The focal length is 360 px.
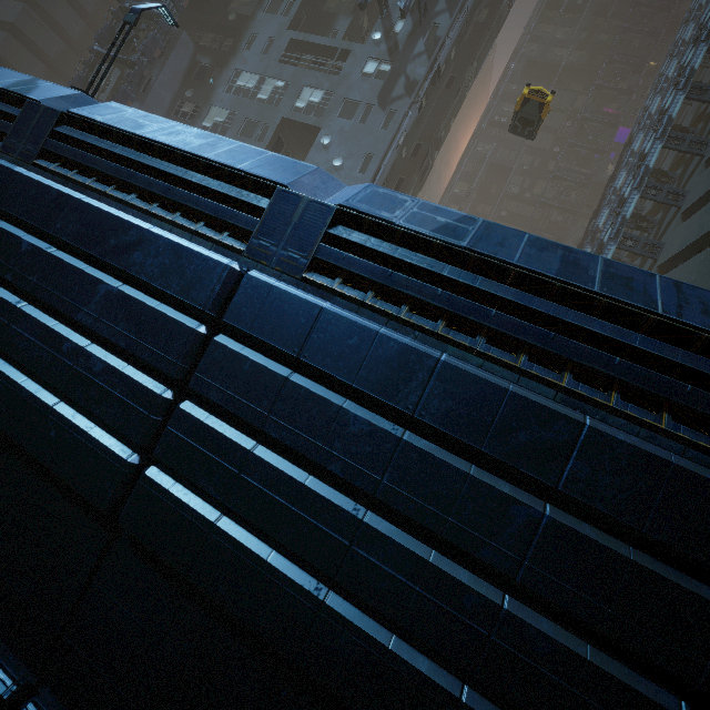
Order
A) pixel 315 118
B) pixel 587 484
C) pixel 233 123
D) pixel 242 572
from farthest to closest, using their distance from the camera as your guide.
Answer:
pixel 233 123 > pixel 315 118 > pixel 242 572 > pixel 587 484

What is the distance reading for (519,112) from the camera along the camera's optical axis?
1891cm

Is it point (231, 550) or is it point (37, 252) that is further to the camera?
point (37, 252)

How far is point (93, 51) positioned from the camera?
23.9 metres

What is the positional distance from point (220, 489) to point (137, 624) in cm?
203

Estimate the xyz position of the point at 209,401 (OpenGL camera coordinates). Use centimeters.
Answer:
(-182, -57, -443)

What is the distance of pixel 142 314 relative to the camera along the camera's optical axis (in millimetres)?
4848

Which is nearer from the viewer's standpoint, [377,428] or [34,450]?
[377,428]

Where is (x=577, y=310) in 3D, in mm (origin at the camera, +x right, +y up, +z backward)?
(2626, 530, -4191)

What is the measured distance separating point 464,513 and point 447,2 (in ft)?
95.8

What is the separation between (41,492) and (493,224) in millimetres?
7379

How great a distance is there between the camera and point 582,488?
3.34m

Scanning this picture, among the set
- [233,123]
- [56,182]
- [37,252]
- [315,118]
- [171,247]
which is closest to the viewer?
[171,247]

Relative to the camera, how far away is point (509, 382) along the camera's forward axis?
12.2ft

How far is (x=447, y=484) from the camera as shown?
3615 mm

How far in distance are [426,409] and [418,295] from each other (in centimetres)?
150

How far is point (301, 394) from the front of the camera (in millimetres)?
4133

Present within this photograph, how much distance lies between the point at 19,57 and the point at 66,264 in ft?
148

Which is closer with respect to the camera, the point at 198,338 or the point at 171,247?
the point at 198,338

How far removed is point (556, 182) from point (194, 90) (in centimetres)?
3876

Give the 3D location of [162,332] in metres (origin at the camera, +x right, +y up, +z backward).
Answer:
(-2.56, 0.30, -4.72)

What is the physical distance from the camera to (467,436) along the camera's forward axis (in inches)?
144

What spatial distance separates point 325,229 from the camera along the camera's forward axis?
4.92 metres
